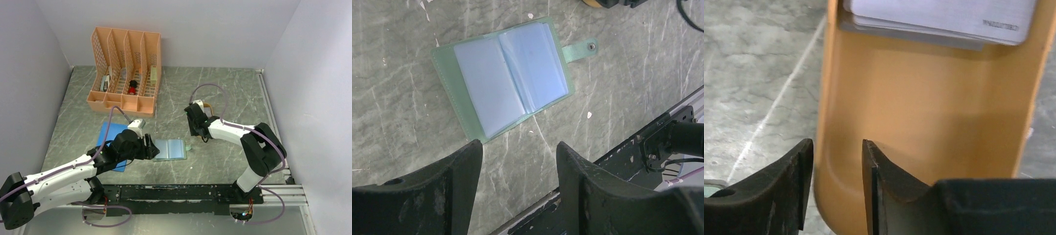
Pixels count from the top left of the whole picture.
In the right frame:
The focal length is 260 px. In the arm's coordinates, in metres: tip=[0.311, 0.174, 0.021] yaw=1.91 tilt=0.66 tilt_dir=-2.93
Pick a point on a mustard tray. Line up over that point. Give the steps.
Mustard tray: pixel (924, 103)
Spot straight below the gripper: (836, 143)
Offset right in the image ~ 0.054 m
Offset up in the image ~ 0.022 m
Image right, in the arm's axes = (cos(yaw), sin(yaw)) = (cos(1.91), sin(1.91)) = (-0.333, 0.943)
Image up, in the arm's axes = (-sin(yaw), cos(yaw)) = (-0.943, -0.333)
Move = offset right * image right + offset up * image up = 0.054 * (-0.333, 0.943) + 0.022 * (-0.943, -0.333) = (-0.039, 0.044) m
New position = tip + move = (0.311, 0.174) + (-0.039, 0.044) = (0.272, 0.218) m
Distance to move = sqrt((-0.039)**2 + 0.044**2) = 0.059 m
Lined up before the move (within 0.02 m)? 0.059 >= 0.02, so no
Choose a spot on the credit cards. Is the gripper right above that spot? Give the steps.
Credit cards: pixel (943, 1)
Spot straight below the gripper: (836, 143)
Offset right in the image ~ 0.047 m
Offset up in the image ~ 0.074 m
Image right, in the arm's axes = (cos(yaw), sin(yaw)) = (cos(1.91), sin(1.91)) = (-0.333, 0.943)
Image up, in the arm's axes = (-sin(yaw), cos(yaw)) = (-0.943, -0.333)
Move = offset right * image right + offset up * image up = 0.047 * (-0.333, 0.943) + 0.074 * (-0.943, -0.333) = (-0.085, 0.020) m
New position = tip + move = (0.311, 0.174) + (-0.085, 0.020) = (0.226, 0.194) m
Distance to move = sqrt((-0.085)**2 + 0.020**2) = 0.087 m
Lined up (within 0.02 m)? 0.087 >= 0.02, so no
